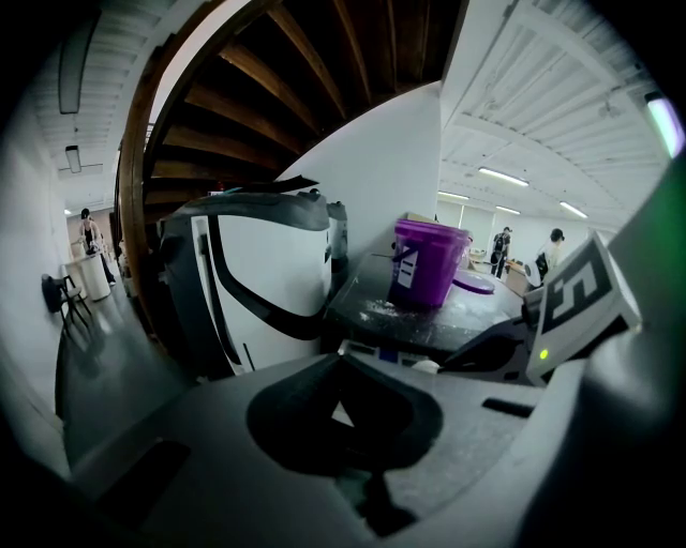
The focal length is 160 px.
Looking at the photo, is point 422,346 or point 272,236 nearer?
point 422,346

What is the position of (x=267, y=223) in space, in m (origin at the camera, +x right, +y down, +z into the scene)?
(-0.184, -0.131, 0.384)

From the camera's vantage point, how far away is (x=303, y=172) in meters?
1.454

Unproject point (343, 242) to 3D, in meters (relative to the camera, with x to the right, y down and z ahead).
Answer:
(0.033, -0.255, 1.275)

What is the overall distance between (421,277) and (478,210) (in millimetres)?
6752

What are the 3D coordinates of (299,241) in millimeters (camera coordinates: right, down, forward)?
(-111, -92, 439)

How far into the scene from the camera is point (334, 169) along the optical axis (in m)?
1.386

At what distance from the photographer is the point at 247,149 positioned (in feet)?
3.271

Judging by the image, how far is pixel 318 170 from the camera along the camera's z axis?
1.419 meters

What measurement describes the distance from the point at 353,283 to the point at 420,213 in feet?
4.518

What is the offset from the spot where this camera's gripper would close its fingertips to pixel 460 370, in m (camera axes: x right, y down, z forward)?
(0.133, 0.060, 0.035)

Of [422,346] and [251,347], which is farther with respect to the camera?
[251,347]

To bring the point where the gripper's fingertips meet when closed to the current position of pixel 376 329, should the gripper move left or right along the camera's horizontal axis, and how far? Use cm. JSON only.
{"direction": "right", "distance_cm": 4.9}

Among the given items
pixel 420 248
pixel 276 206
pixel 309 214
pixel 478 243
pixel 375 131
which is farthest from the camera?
pixel 478 243

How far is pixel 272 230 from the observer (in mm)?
395

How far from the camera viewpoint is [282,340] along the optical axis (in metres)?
0.489

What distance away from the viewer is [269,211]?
38.9cm

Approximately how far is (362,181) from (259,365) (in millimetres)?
1575

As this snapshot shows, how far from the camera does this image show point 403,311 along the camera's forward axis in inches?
11.21

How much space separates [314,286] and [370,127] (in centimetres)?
156.2

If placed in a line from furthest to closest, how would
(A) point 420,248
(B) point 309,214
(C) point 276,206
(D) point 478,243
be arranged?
(D) point 478,243 > (B) point 309,214 > (C) point 276,206 > (A) point 420,248

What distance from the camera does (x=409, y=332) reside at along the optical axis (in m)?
0.230

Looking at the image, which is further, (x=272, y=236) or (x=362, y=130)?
(x=362, y=130)

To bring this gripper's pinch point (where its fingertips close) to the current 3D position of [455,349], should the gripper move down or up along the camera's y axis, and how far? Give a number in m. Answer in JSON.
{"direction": "down", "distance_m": 0.057}

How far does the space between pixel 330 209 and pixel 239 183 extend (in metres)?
0.996

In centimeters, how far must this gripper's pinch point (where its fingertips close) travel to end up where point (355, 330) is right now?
13.6

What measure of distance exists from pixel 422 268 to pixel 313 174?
1.568 m
